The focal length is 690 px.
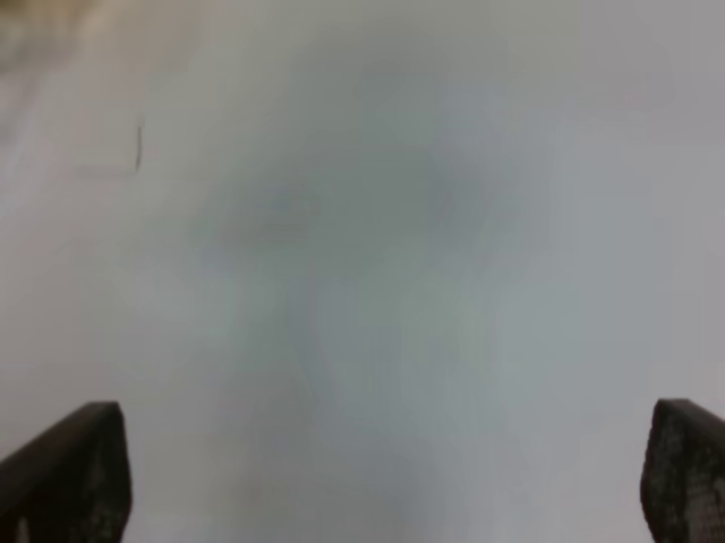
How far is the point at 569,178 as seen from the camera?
439 millimetres

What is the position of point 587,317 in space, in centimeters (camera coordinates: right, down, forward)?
(12.9, 2.6, 40.3)

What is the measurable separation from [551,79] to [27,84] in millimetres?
343

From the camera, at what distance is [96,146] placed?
0.438 m

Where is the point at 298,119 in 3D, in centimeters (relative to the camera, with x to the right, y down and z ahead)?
(-4.3, -10.0, 44.9)

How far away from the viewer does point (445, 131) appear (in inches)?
17.68

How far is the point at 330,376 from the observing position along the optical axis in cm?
38.4

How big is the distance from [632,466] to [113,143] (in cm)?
36.0

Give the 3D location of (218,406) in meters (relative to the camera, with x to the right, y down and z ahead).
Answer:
(-0.079, 0.073, 0.374)

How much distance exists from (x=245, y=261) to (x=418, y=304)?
0.347ft

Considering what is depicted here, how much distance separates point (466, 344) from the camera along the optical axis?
1.295 ft

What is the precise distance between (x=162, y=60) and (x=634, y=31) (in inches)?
12.74

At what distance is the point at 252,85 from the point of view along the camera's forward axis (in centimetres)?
45.8

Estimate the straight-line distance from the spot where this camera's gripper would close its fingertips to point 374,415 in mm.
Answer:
260

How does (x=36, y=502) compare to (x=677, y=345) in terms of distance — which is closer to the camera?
(x=36, y=502)

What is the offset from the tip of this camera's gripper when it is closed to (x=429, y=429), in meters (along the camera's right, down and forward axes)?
(0.033, 0.055, 0.255)

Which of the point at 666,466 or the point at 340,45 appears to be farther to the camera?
the point at 340,45

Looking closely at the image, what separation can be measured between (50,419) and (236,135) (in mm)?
359

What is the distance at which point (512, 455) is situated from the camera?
0.369m

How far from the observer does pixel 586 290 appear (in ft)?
1.343

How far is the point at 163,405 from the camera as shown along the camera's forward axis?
0.374 m

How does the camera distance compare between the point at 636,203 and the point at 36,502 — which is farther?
the point at 636,203

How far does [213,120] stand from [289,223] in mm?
89

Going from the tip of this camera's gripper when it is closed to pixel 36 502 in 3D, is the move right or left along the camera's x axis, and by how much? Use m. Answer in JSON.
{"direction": "left", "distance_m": 0.049}

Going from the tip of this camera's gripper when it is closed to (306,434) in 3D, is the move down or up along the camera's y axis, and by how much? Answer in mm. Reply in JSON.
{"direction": "down", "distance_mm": 57}
